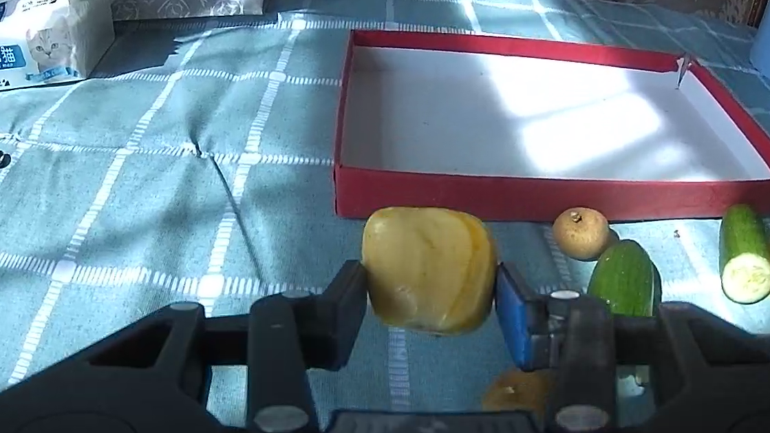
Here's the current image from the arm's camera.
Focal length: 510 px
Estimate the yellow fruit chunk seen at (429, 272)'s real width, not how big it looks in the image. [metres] approximately 0.036 m
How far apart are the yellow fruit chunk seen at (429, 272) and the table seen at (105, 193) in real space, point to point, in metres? approximately 0.234 m
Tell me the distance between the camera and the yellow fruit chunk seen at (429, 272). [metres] approximately 0.131 m
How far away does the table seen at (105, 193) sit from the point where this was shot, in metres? approximately 0.261 m
